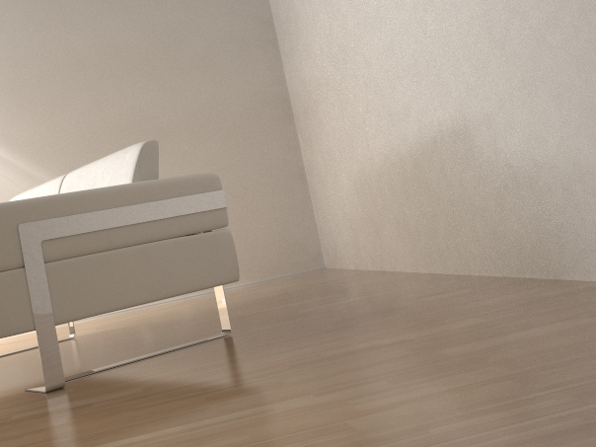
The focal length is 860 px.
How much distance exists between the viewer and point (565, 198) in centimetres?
271

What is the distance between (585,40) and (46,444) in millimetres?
1738

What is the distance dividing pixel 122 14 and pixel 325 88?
5.22ft

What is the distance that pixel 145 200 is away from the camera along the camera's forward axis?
9.26 ft

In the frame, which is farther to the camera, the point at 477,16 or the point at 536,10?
the point at 477,16

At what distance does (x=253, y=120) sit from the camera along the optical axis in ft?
18.9

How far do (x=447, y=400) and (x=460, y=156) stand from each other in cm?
196

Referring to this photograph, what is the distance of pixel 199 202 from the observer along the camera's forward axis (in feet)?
9.66

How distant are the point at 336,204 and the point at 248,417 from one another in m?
3.58

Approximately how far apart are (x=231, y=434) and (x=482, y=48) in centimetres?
188

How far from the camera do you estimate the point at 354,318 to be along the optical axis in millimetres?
2902

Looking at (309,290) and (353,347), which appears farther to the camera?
(309,290)

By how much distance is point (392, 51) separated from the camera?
3828 millimetres

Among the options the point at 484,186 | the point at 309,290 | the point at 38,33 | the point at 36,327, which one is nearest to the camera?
the point at 36,327

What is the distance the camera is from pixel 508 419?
1350mm

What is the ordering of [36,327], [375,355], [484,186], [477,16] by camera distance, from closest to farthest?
1. [375,355]
2. [36,327]
3. [477,16]
4. [484,186]

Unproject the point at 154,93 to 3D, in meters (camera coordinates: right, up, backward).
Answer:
(-0.95, 0.86, -5.63)

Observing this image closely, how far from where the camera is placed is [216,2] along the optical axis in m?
5.74

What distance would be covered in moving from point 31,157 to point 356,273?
224cm

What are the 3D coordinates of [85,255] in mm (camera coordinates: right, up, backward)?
(-667, -99, -2694)

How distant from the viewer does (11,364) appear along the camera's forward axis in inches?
141

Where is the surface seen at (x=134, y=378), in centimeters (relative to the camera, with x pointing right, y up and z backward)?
(-47, -44, -251)

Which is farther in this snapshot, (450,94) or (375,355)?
(450,94)
